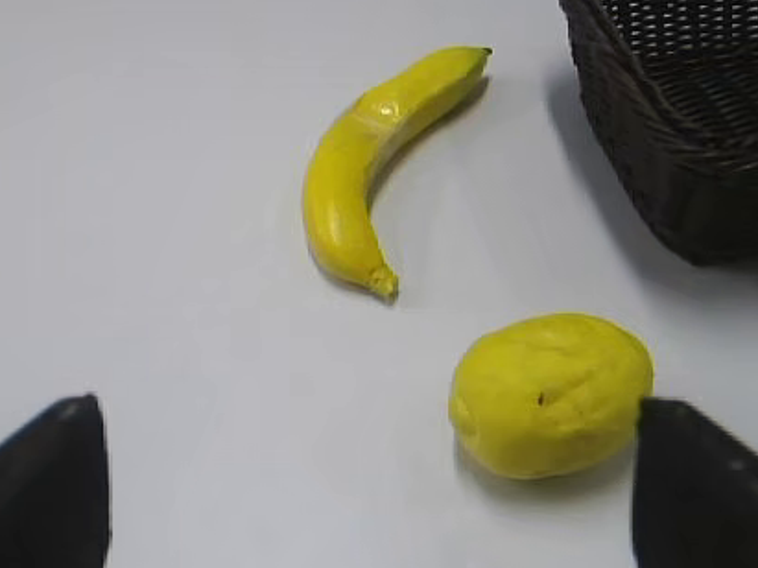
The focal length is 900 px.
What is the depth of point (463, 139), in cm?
53.6
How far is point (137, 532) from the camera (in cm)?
38.1
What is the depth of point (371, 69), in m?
0.588
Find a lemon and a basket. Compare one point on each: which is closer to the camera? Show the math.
Lemon: pixel (552, 397), depth ≈ 35.5 cm
Basket: pixel (755, 82), depth ≈ 54.9 cm
Compare the depths: 35.5 < 54.9
Answer: lemon
